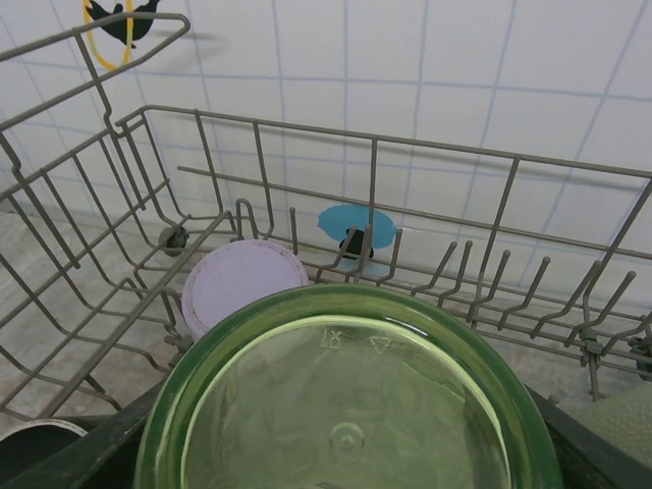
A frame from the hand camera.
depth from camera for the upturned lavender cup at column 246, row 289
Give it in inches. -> 7.4 in
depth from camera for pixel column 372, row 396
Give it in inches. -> 2.8 in
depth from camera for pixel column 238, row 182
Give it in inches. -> 17.8 in
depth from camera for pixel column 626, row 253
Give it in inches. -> 14.3 in
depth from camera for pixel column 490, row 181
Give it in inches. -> 14.7 in
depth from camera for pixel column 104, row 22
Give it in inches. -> 12.5 in
